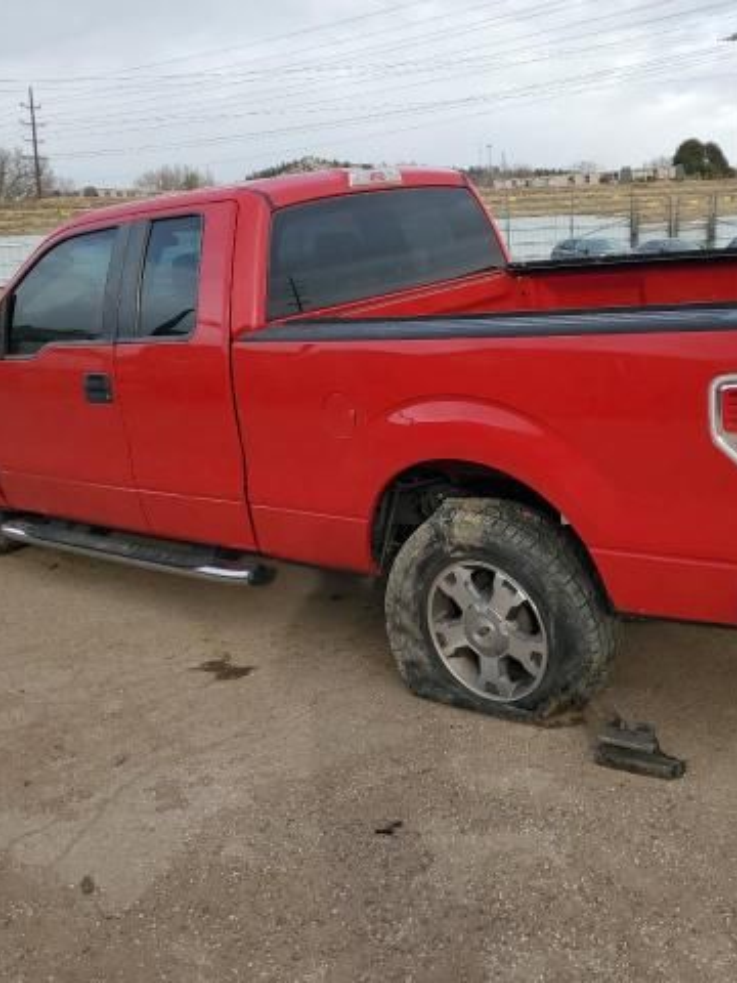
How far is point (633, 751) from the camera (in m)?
3.533
